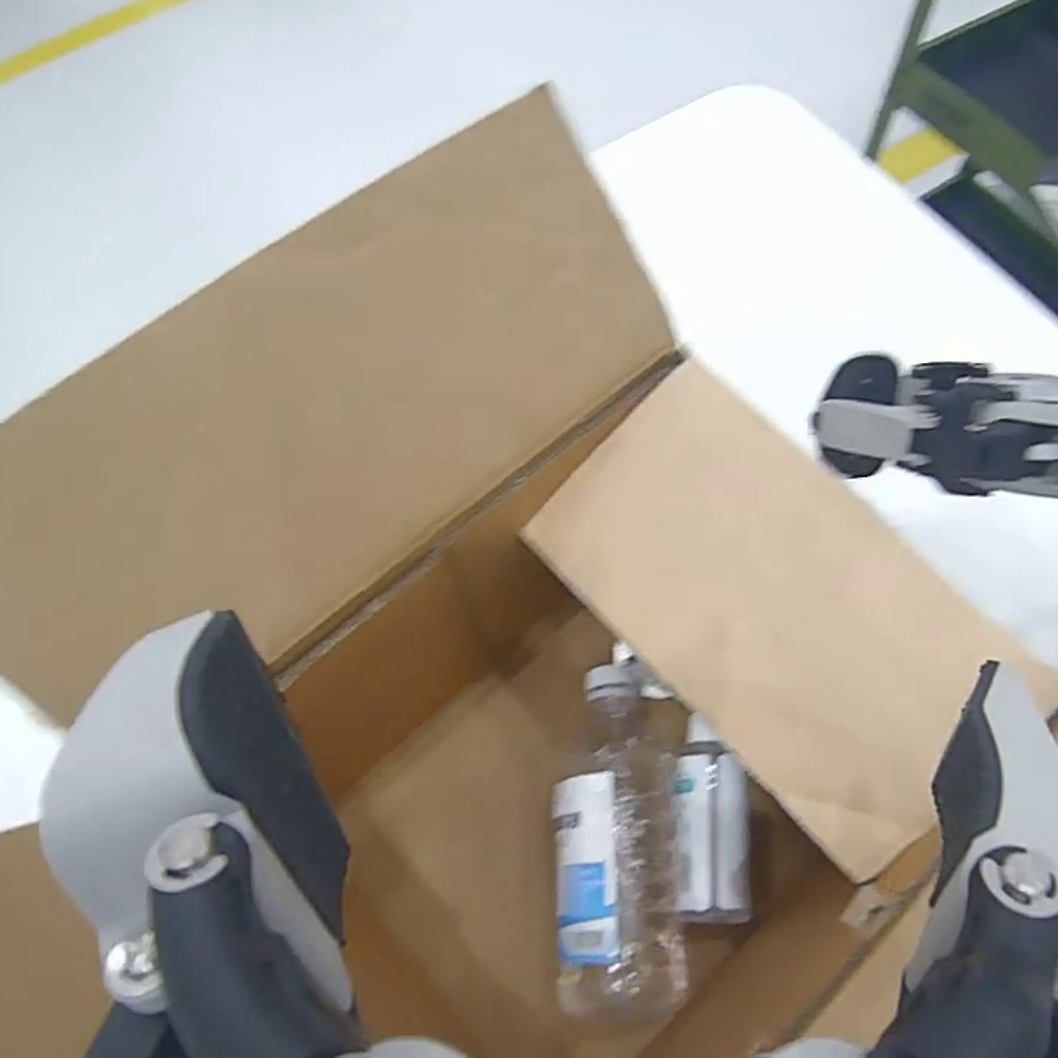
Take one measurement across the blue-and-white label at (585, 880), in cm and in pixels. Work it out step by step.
Actual size ≈ 9.4 cm
Edges: (582, 775), (589, 964)
Size in pixels = √((589 − 582)² + (964 − 775)²) = 189 px
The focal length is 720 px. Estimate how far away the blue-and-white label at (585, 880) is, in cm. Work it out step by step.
Distance from the camera = focal length × actual size / size in pixels = 720 × 9.4 / 189 = 35.8 cm
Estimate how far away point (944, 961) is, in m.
0.079
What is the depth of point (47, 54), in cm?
149.9
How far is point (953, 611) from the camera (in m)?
0.307
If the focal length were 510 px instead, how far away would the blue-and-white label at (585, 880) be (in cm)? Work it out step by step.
Distance from the camera = focal length × actual size / size in pixels = 510 × 9.4 / 189 = 25.4 cm
